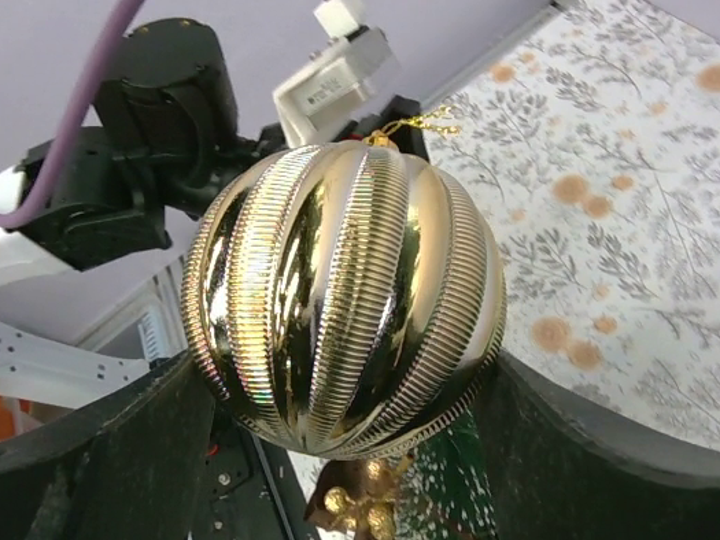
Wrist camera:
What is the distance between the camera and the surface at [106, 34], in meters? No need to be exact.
0.27
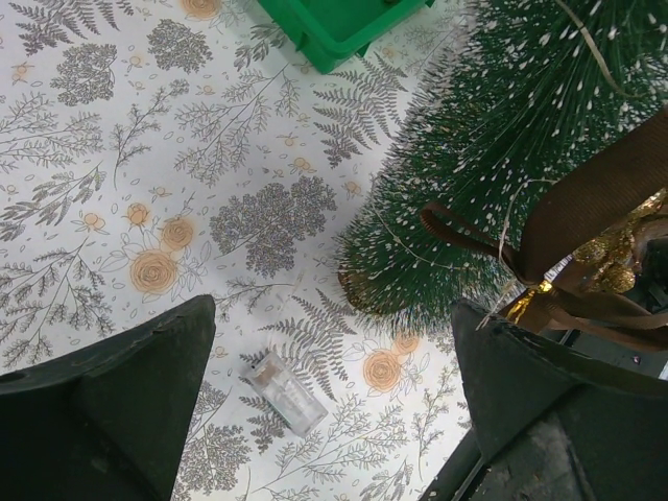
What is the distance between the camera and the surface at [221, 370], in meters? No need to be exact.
0.37
